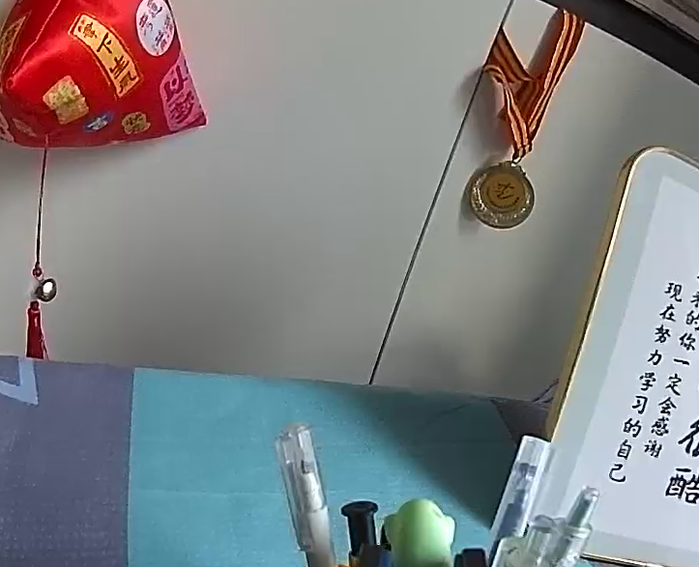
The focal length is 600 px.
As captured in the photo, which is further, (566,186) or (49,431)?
(566,186)

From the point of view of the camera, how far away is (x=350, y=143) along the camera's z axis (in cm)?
53.0

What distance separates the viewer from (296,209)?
54.9cm

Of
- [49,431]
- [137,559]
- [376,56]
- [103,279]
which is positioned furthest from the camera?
[103,279]

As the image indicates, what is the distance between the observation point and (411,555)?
0.11 metres

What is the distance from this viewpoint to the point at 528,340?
67.0 centimetres

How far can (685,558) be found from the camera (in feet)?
0.97

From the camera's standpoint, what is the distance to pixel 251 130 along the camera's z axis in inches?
19.98

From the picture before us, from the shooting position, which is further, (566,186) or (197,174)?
(566,186)

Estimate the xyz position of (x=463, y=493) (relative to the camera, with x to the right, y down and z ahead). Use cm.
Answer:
(6.6, 12.2, 32.6)

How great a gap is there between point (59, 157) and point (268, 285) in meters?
0.24

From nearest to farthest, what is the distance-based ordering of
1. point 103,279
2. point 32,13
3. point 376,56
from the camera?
point 32,13, point 376,56, point 103,279

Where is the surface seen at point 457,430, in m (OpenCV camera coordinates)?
(0.072, 0.097, 0.382)

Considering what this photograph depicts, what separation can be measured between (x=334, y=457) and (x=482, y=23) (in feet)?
1.31

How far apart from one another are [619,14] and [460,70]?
0.19 m

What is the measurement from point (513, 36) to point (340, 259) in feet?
0.89

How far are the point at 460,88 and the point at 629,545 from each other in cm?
41.0

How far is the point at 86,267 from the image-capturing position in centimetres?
53.0

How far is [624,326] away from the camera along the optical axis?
298 millimetres

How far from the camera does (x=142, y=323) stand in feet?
1.86

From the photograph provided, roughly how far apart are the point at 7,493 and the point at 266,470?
14.0 centimetres

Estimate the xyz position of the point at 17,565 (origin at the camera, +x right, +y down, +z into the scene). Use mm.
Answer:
(-150, 111, 208)

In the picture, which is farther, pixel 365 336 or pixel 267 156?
pixel 365 336
